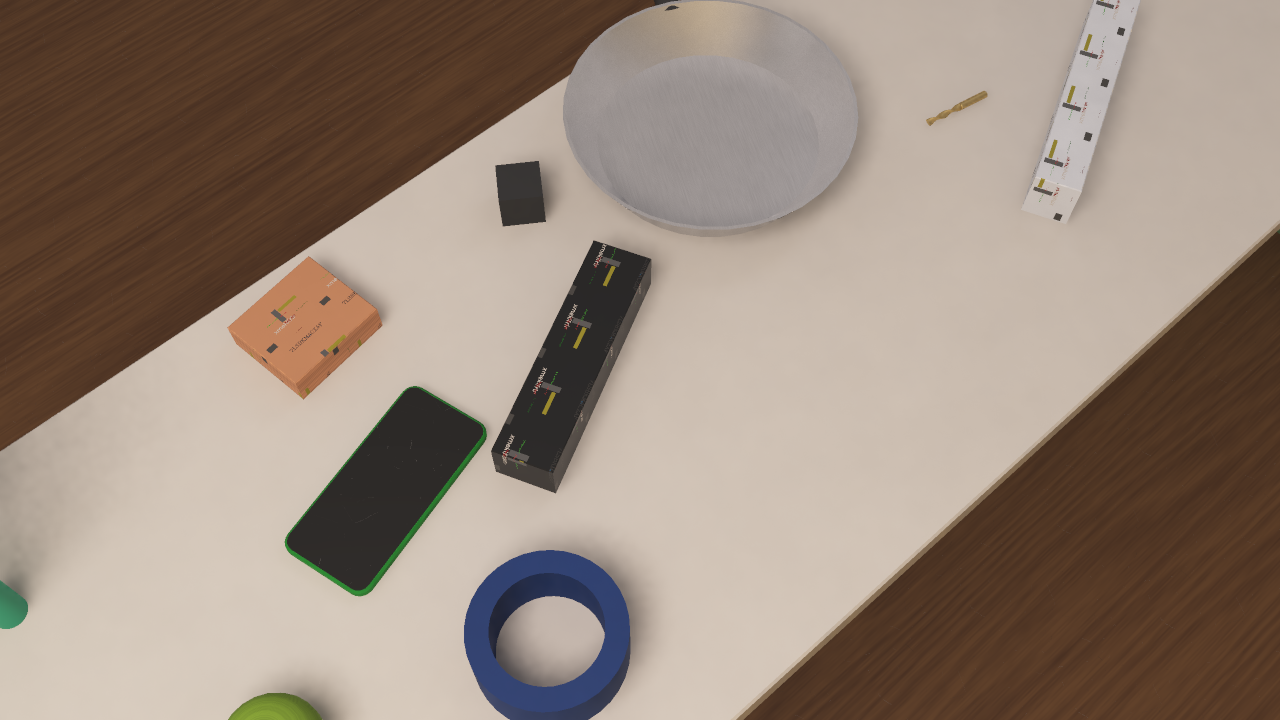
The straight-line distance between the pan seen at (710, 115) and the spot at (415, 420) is 37 cm.
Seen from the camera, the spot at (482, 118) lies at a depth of 213 cm.
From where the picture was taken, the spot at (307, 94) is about 216 cm away.
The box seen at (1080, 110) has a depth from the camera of 106 cm.
